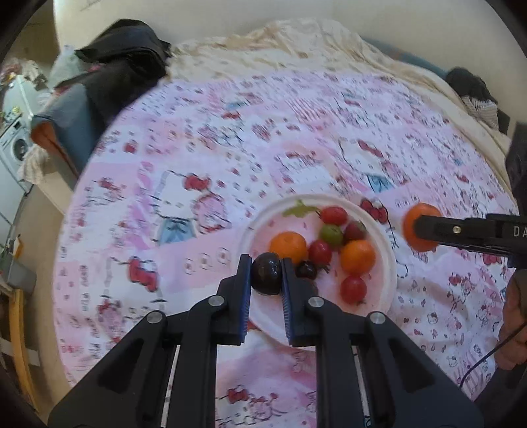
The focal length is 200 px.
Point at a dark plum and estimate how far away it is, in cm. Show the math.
Location: (266, 277)
Edge pixels: (266, 252), (266, 295)
Size in pixels = 295 - 252 = 43 px
Physical size ≈ 2.4 cm
Depth = focal length · physical size / size in pixels = 200 · 2.4 / 43 = 11.2 cm
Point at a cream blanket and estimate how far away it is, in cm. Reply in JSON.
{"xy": [296, 43], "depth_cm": 89.5}
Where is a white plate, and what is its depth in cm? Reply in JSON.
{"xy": [390, 263], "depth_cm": 21.4}
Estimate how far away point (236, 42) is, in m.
0.921
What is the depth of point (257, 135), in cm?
37.6
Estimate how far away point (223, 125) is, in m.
0.391
